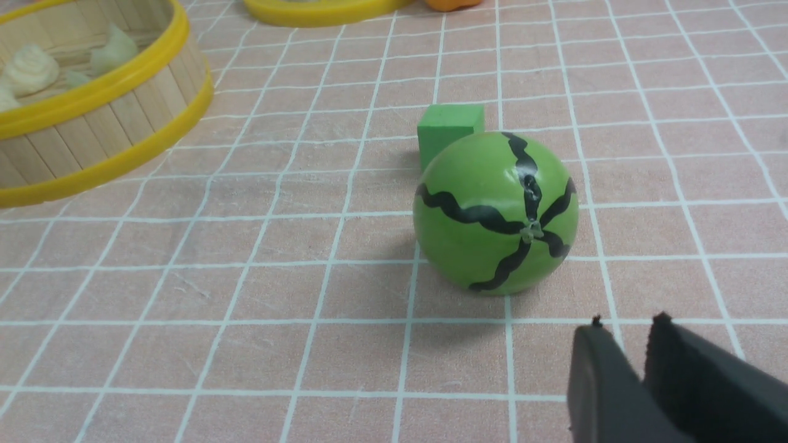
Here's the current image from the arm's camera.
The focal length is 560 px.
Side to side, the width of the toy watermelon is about 7 centimeters.
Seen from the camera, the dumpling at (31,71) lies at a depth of 45 centimeters.
